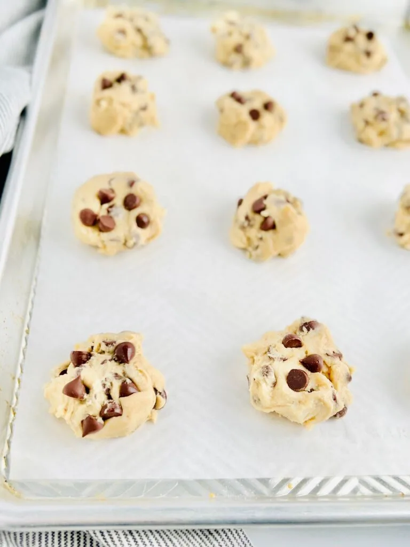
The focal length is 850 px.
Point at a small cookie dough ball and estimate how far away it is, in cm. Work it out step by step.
Location: (107, 387)
Edge pixels: (49, 406), (157, 370)
Size in pixels = √((157 - 49)² + (406 - 370)²) = 114 px
Actual size ≈ 4.7 cm
Distance = focal length · actual size / size in pixels = 850 · 4.7 / 114 = 35.0 cm
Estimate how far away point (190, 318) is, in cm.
39.1
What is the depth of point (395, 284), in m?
0.412
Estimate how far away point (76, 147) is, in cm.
45.7
